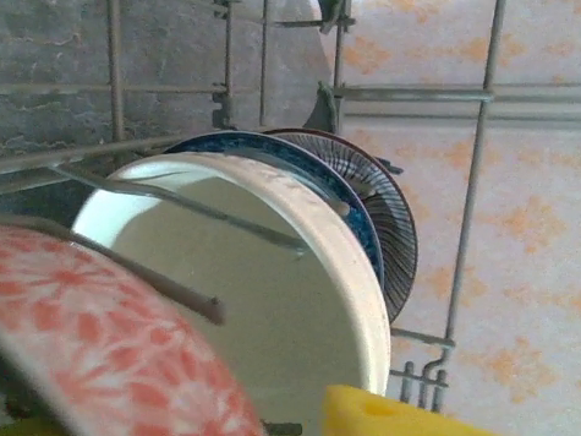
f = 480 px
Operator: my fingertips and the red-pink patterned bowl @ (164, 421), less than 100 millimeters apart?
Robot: Yes
